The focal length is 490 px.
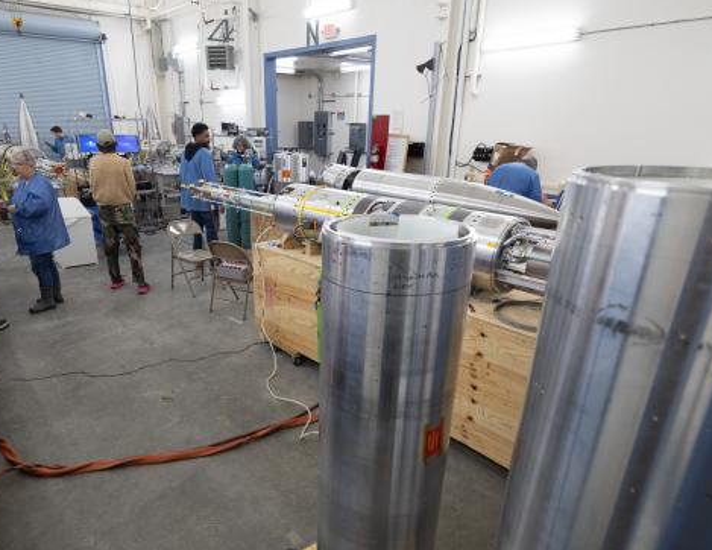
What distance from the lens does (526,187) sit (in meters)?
3.62

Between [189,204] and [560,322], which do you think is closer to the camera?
[560,322]

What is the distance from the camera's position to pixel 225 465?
253 cm

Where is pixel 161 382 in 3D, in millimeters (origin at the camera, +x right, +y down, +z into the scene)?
(-1374, 757, 3303)

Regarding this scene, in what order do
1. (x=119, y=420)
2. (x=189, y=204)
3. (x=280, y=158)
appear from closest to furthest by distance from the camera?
(x=119, y=420) → (x=189, y=204) → (x=280, y=158)

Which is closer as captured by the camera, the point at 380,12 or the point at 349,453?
the point at 349,453

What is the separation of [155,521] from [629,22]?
486cm

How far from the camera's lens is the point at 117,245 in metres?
5.08

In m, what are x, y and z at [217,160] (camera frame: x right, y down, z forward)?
(-2.28, -1.83, 8.07)

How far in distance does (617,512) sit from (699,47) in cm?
427

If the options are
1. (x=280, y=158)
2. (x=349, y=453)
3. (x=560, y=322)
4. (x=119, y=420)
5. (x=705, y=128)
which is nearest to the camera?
(x=560, y=322)

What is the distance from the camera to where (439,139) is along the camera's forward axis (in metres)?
5.72

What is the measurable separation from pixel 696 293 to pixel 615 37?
14.6 ft

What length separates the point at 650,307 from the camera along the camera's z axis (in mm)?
710

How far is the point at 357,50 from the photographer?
8064 mm

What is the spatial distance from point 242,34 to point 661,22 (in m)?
6.29

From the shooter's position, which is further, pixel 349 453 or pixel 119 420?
pixel 119 420

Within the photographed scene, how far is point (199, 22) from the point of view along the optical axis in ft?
31.7

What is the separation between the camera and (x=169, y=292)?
5083 mm

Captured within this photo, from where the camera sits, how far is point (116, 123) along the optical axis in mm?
10473

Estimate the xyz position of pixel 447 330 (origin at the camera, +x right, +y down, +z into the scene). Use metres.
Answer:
(0.24, 0.15, 1.32)

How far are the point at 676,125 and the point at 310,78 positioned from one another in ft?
24.5

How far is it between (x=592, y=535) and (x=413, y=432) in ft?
1.98
